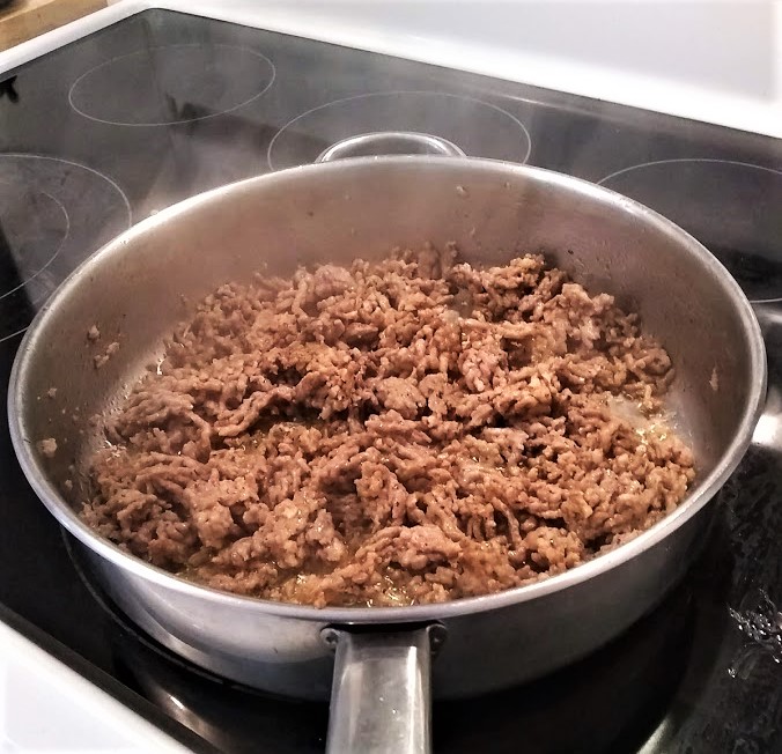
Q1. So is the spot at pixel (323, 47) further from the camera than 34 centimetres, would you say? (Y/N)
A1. Y

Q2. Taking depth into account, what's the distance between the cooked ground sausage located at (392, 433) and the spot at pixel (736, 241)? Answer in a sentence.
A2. The estimated distance from the spot at pixel (736, 241) to the cooked ground sausage located at (392, 433) is 21 centimetres.

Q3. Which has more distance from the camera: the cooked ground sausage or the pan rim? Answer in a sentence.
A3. Of the pan rim and the cooked ground sausage, the one farther from the camera is the cooked ground sausage.

